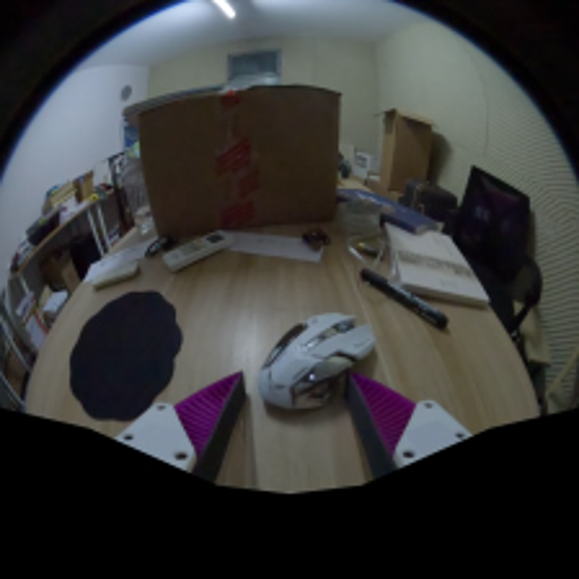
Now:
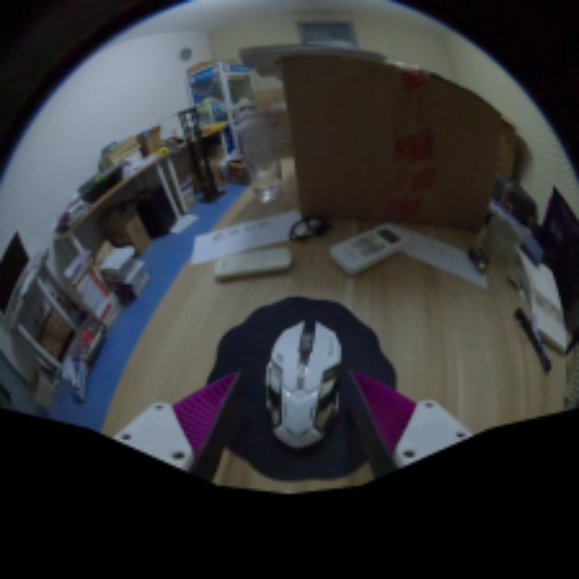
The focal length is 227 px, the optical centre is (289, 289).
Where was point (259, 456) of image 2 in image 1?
[88, 397]
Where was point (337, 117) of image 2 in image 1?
[171, 152]
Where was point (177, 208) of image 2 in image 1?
[103, 254]
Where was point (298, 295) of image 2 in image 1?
[133, 291]
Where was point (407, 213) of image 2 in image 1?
[242, 218]
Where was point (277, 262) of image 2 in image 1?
[127, 270]
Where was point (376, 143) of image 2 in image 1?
[201, 164]
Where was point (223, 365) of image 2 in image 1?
[82, 340]
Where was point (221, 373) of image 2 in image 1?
[80, 345]
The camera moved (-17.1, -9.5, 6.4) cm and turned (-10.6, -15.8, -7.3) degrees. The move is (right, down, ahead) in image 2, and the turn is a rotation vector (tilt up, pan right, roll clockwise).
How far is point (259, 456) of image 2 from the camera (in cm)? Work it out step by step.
Same point in image 1: (88, 397)
Lens distortion: too large to triangulate
Estimated depth: about 17.0 cm
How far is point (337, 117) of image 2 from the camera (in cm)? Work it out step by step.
Same point in image 1: (171, 152)
Lens distortion: too large to triangulate
Estimated depth: about 26.0 cm
